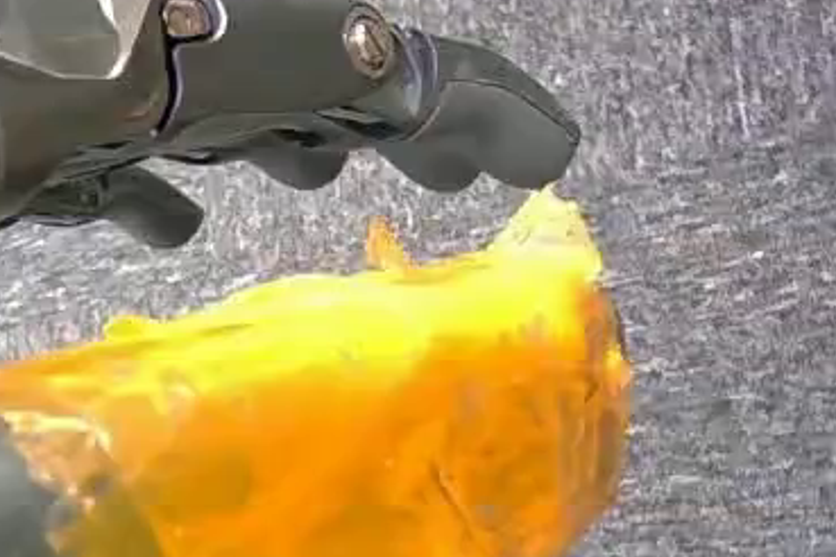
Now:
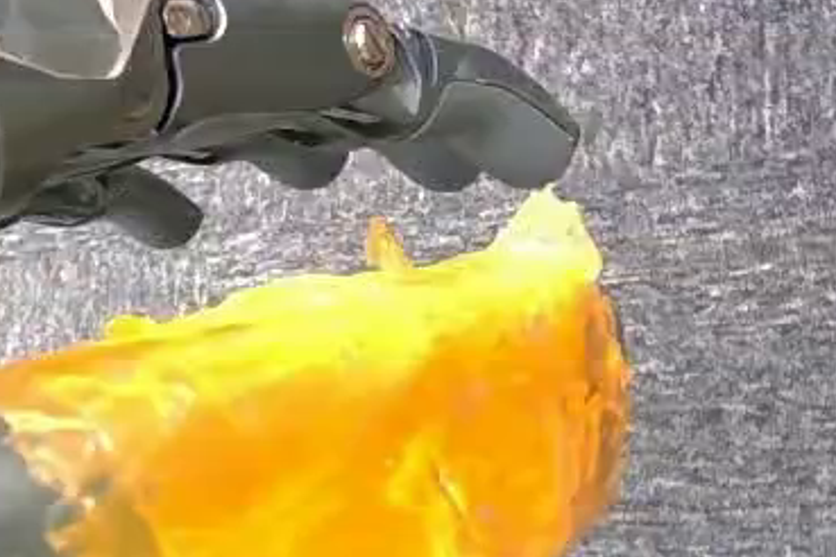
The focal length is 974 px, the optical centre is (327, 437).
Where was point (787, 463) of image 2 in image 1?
[802, 446]
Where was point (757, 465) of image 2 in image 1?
[772, 452]
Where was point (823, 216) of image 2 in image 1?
[809, 199]
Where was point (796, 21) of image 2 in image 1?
[760, 14]
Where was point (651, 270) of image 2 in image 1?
[644, 270]
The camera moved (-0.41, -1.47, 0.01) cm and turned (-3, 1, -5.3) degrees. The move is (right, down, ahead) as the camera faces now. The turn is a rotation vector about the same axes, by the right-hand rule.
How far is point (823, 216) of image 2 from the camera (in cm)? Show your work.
Match in image 1: (809, 199)
Lens distortion: small
Corrected for the turn = (809, 199) rotated by (3, -1, 5.3) degrees = (816, 192)
Disparity in y = 192 − 216 = -24 px
Pixels from centre = 192 − 437 = -245 px
Depth = (focal length × move down − pixels from centre × move ahead) / disparity = (974 × (-1.47) − (-245) × 0.01) / (-24) = (-1431.78 − (-2.45)) / (-24) = -1429.33 / (-24) = 59.6 cm
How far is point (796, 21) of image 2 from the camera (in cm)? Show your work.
Match in image 1: (760, 14)
Lens distortion: small
Corrected for the turn = (760, 14) rotated by (3, -1, 5.3) degrees = (790, -2)
Disparity in y = -2 − 21 = -23 px
Pixels from centre = -2 − 437 = -439 px
Depth = (focal length × move down − pixels from centre × move ahead) / disparity = (974 × (-1.47) − (-439) × 0.01) / (-23) = (-1431.78 − (-4.39)) / (-23) = -1427.39 / (-23) = 62.1 cm
